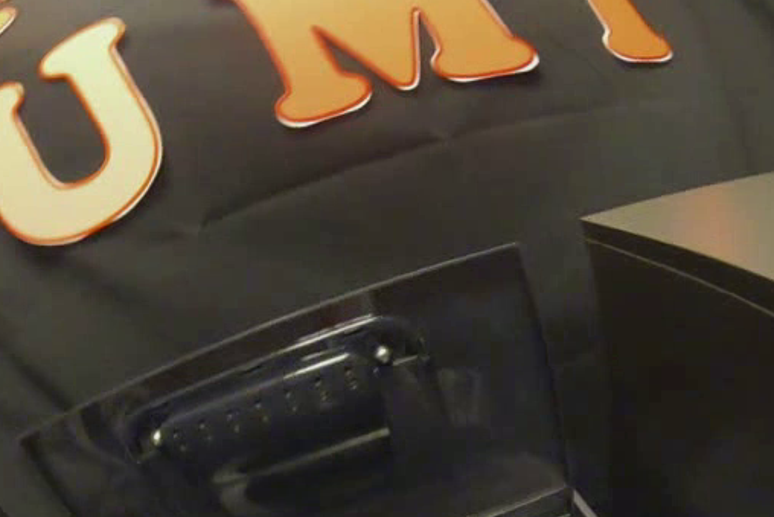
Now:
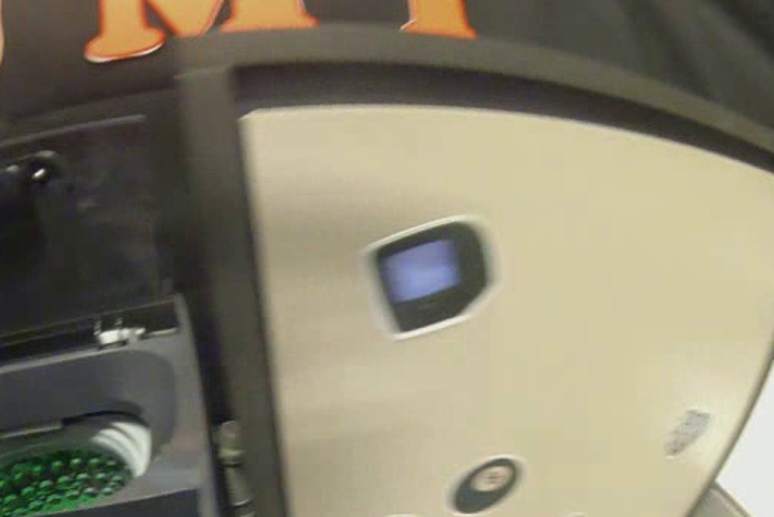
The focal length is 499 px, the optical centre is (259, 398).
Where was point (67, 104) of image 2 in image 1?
[276, 191]
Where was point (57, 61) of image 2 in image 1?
[241, 134]
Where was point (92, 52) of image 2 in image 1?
[286, 116]
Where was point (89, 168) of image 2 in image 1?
[444, 334]
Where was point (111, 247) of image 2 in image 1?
[495, 438]
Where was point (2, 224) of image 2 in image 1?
[346, 431]
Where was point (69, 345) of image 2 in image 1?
out of view
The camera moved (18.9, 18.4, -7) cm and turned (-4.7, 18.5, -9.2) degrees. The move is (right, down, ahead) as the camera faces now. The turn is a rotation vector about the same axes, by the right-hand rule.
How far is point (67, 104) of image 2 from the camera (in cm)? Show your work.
Match in image 1: (276, 191)
Lens distortion: too large to triangulate
Depth ≈ 59.7 cm
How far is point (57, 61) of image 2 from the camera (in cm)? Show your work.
Match in image 1: (241, 134)
Lens distortion: too large to triangulate
Depth ≈ 55.0 cm
